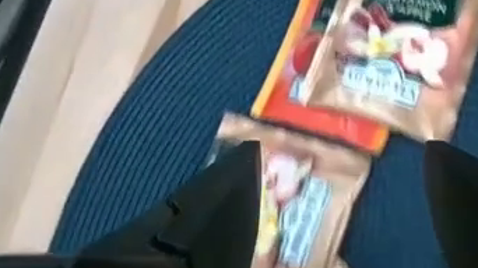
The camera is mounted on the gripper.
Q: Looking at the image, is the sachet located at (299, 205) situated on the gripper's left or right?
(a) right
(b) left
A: (b) left
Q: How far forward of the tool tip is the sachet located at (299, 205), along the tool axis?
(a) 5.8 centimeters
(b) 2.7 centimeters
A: (a) 5.8 centimeters
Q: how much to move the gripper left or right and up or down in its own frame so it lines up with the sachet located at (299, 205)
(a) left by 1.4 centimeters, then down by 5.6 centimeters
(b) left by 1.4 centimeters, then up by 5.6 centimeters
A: (a) left by 1.4 centimeters, then down by 5.6 centimeters
